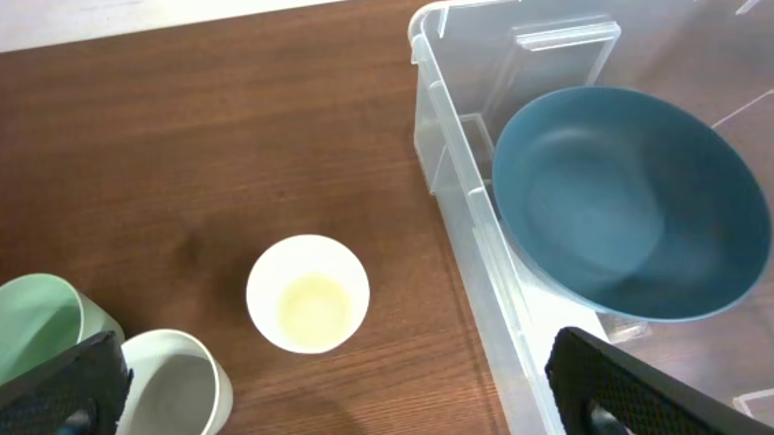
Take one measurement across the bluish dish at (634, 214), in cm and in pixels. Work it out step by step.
Real span ≈ 17.6 cm
Edge pixels: (575, 295), (686, 113)
Span in the image = sqrt((686 - 575)^2 + (295 - 113)^2) = 213 px
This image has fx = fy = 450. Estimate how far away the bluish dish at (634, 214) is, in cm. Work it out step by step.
Depth = focal length * real span / span in the image = 450 * 17.6 / 213 = 37.2 cm
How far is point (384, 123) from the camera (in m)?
0.447
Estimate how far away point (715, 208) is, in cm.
34.7
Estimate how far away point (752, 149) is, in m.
0.351
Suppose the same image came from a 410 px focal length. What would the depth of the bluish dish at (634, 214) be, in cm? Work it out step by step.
Depth = focal length * real span / span in the image = 410 * 17.6 / 213 = 33.9 cm
